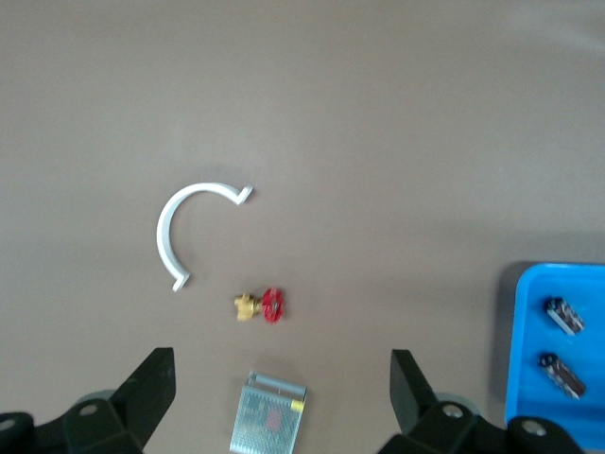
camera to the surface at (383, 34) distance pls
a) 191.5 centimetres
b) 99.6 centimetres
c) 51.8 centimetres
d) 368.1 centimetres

c)

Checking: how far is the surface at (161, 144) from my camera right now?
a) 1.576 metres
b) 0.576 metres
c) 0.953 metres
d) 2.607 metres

b)

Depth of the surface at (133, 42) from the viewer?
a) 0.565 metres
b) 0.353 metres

a)

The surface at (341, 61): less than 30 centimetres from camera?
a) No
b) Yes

a)

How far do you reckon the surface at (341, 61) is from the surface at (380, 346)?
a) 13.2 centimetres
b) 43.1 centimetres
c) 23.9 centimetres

b)

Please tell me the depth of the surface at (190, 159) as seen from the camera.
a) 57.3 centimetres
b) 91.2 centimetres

a)

